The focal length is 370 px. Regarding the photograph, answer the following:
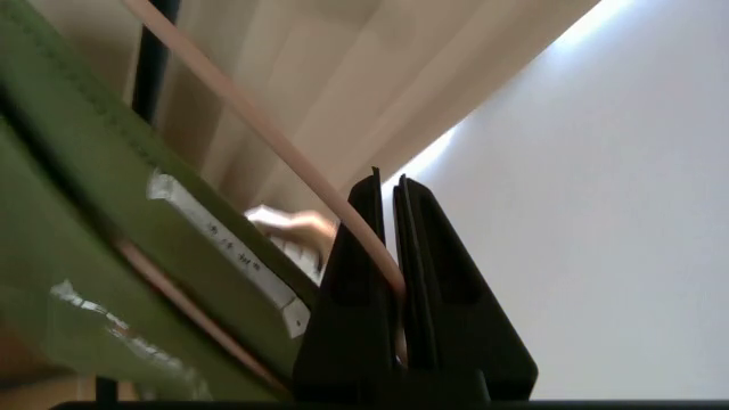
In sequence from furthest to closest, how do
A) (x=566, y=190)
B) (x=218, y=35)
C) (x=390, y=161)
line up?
(x=390, y=161)
(x=566, y=190)
(x=218, y=35)

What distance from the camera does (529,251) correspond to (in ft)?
2.79

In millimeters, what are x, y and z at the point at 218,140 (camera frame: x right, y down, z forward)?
(-298, -134, 769)

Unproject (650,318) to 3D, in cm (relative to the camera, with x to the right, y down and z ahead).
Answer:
(52.5, 20.6, 67.2)

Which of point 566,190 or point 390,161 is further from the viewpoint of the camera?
point 390,161

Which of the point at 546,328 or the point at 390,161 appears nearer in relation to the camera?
the point at 546,328

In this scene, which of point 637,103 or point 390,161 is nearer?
point 637,103

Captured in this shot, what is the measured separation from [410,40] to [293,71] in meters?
0.23

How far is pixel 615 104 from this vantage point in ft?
2.38

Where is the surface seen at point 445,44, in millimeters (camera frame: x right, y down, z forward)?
(166, -319, 739)

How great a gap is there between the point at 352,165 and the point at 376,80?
352 mm

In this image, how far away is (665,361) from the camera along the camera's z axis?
0.66m

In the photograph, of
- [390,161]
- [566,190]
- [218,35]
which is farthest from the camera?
[390,161]

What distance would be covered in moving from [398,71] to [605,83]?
1.355 ft

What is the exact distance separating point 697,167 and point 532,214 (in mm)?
298

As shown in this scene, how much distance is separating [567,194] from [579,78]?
0.799 ft

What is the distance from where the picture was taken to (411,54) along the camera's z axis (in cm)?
74.0

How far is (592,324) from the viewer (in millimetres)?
746

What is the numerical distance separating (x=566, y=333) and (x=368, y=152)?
0.65 m

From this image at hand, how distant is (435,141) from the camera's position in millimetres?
1071

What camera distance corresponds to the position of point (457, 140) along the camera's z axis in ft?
3.31

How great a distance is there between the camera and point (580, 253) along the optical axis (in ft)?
2.52

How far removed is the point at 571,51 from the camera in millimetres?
784
